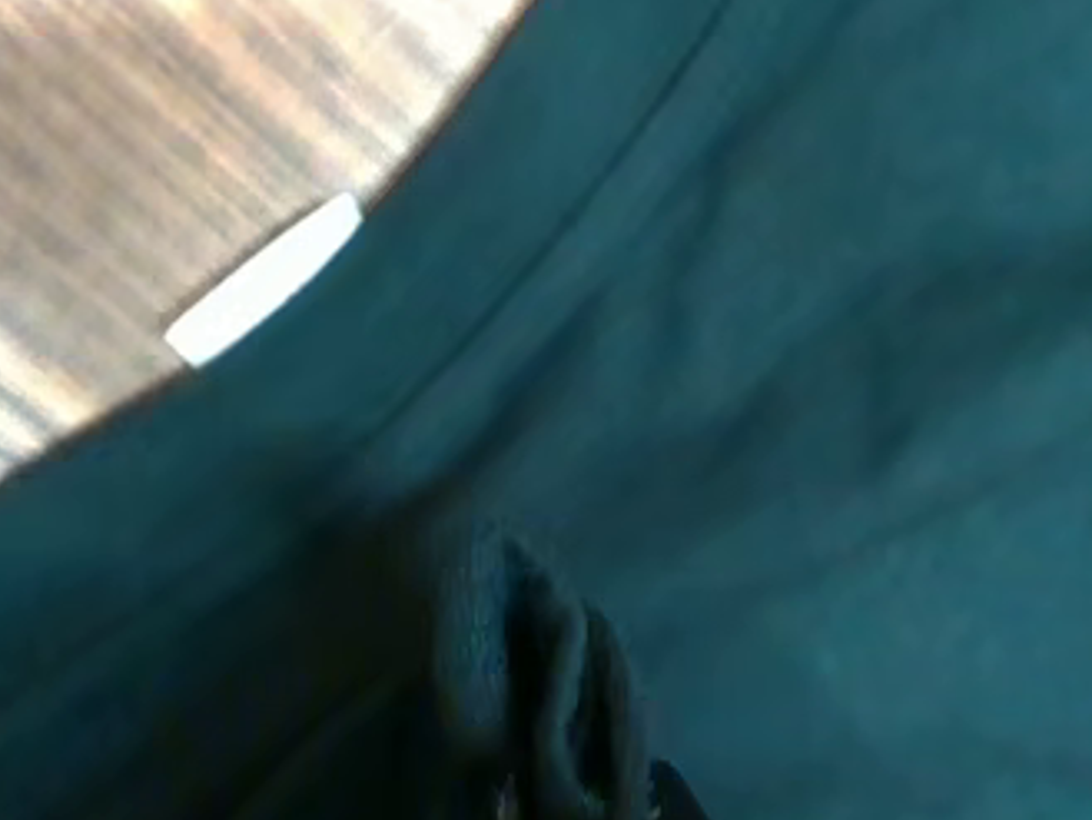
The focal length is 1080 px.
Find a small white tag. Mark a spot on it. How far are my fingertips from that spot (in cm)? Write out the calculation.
Where the fingertips would meet: at (570, 806), depth ≈ 9.5 cm
Small white tag: at (280, 270), depth ≈ 13.4 cm
Forward = object depth − fingertip depth = 13.4 − 9.5 = 3.9 cm
Right of the fingertips ≈ -3.6 cm
Down from the fingertips ≈ -5.3 cm
Distance = √(forward² + right² + down²) = √(3.9² + (-3.6)² + (-5.3)²) = 7.5 cm
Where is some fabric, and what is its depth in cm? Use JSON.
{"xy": [987, 277], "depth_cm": 16.0}
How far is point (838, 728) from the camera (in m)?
0.155
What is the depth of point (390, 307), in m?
0.137
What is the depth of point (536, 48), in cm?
14.1
